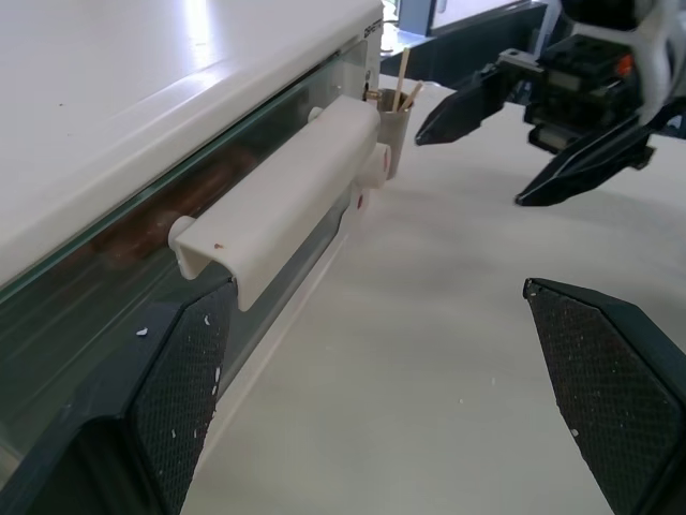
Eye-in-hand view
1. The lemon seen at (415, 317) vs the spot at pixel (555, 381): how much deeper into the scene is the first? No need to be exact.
I can't spot any lemon.
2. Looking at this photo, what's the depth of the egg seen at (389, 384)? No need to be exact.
I can't find the egg in this picture.
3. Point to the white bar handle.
(283, 197)
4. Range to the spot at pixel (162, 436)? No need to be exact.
From the lens, the spot at pixel (162, 436) is about 65 mm away.
